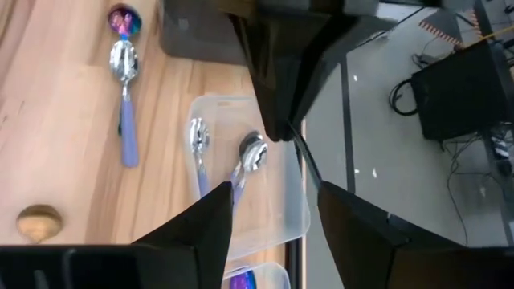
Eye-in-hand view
**Swiping the lavender handle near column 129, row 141 toward the gripper: left or right, from the camera's view?**
right

**If the lavender handle gets towed away from the middle of the image, which side goes first, left or right?**
left

